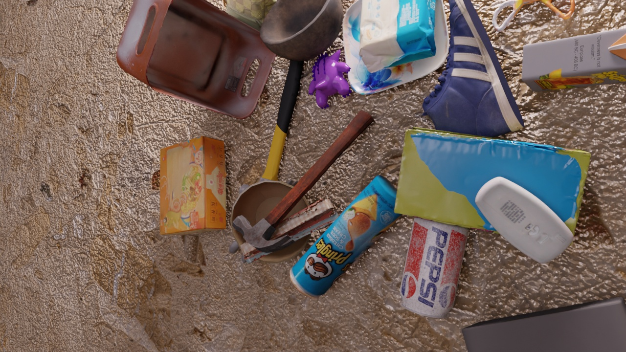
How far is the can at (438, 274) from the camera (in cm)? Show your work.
Edge pixels: (442, 223), (423, 316)
Real size parallel to the image plane ≈ 13.8 cm
Apparent size = sqrt((442 - 423)^2 + (316 - 223)^2) = 95 px
Focal length ≈ 450 px
Depth = focal length * real size / apparent size = 450 * 13.8 / 95 = 65.4 cm
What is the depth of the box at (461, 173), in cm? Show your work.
Edge pixels: (399, 171), (581, 196)
Real size parallel to the image plane ≈ 24.2 cm
Apparent size = sqrt((581 - 399)^2 + (196 - 171)^2) = 184 px
Depth = focal length * real size / apparent size = 450 * 24.2 / 184 = 59.2 cm
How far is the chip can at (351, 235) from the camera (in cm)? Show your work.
Edge pixels: (395, 188), (298, 289)
Real size parallel to the image plane ≈ 23.0 cm
Apparent size = sqrt((395 - 298)^2 + (289 - 188)^2) = 140 px
Depth = focal length * real size / apparent size = 450 * 23.0 / 140 = 73.9 cm
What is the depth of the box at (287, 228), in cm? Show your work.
Edge pixels: (241, 257), (334, 206)
Real size parallel to the image plane ≈ 18.5 cm
Apparent size = sqrt((334 - 241)^2 + (257 - 206)^2) = 106 px
Depth = focal length * real size / apparent size = 450 * 18.5 / 106 = 78.5 cm
